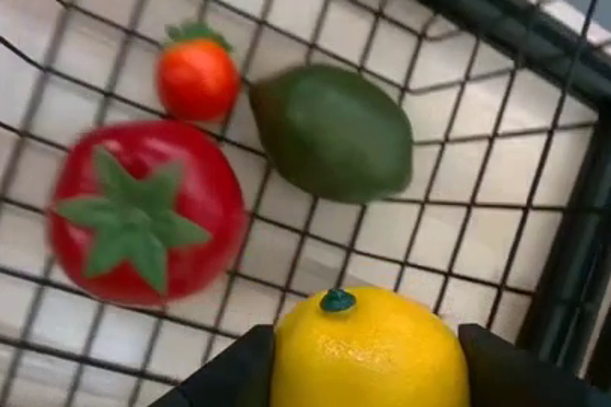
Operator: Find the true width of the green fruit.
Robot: For the green fruit, the width is 0.057m.
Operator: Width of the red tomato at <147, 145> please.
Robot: For the red tomato at <147, 145>, the width is 0.064m.
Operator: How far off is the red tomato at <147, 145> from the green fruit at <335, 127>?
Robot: The distance separating the green fruit at <335, 127> and the red tomato at <147, 145> is roughly 0.069m.
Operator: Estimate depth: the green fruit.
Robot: From where the picture was taken, the green fruit is about 0.188m away.
